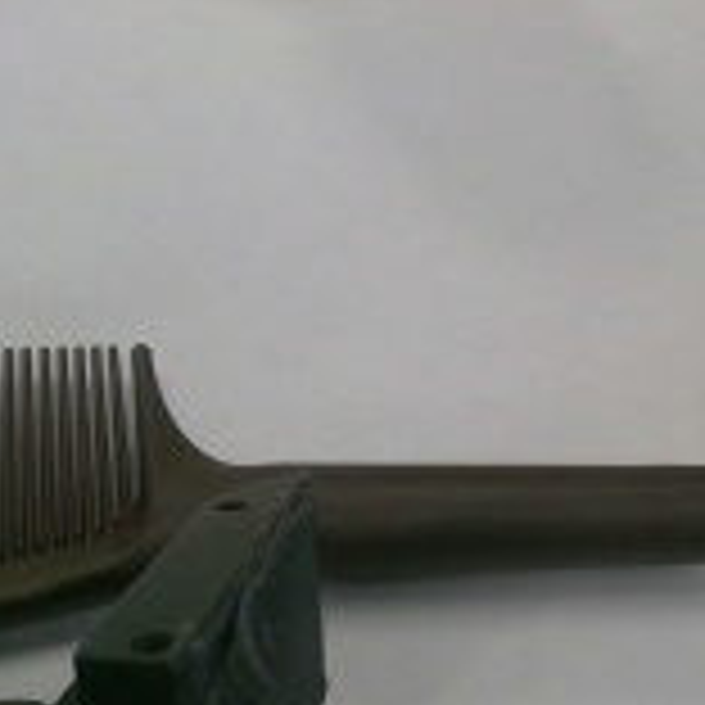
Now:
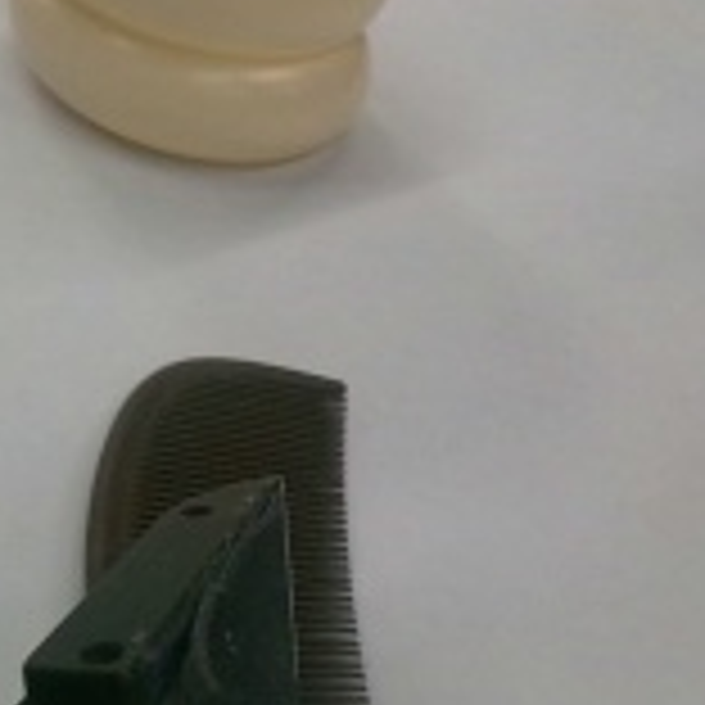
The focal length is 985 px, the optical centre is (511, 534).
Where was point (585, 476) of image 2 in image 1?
[678, 303]
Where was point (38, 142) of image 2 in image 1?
out of view
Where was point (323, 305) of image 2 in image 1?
[432, 86]
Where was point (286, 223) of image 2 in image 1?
out of view
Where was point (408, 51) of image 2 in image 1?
out of view
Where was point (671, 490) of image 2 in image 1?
out of view
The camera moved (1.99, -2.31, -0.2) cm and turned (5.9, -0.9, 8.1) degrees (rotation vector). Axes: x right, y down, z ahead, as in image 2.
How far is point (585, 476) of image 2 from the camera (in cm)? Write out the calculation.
In image 1: (678, 303)
Lens distortion: small
With the camera's turn undone = (678, 303) rotated by (-5.9, 0.9, -8.1) degrees = (664, 385)
Shift in y = 385 - 476 = -91 px
Pixels from centre = 385 - 534 = -149 px
Depth = (focal length * move down - pixels from centre * move ahead) / shift = (985 * (-2.31) - (-149) * (-0.2)) / (-91) = (-2275.35 - 29.8) / (-91) = -2305.15 / (-91) = 25.3 cm
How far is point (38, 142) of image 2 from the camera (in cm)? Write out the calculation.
In image 1: out of view, so can't triangulate
Depth by eye ≈ 26.7 cm
